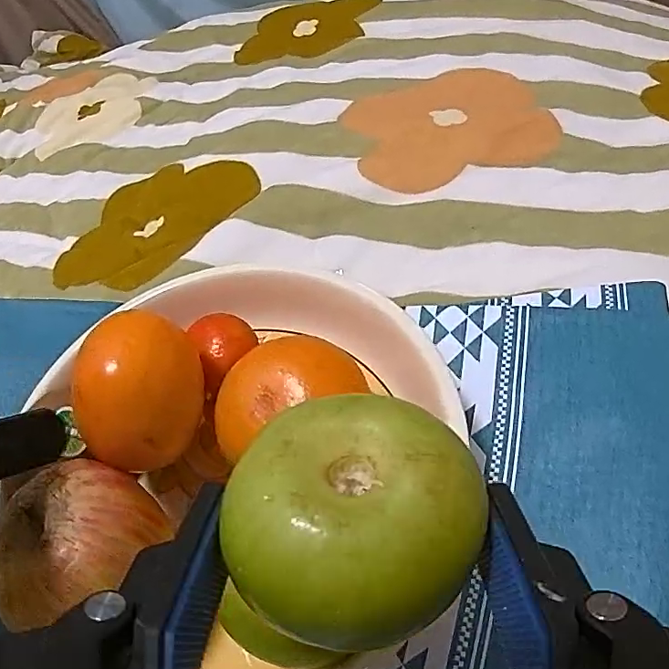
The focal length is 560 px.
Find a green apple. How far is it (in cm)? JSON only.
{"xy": [351, 526], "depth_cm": 9.0}
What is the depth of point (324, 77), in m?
0.803
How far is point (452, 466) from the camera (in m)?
0.099
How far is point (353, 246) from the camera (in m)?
0.581
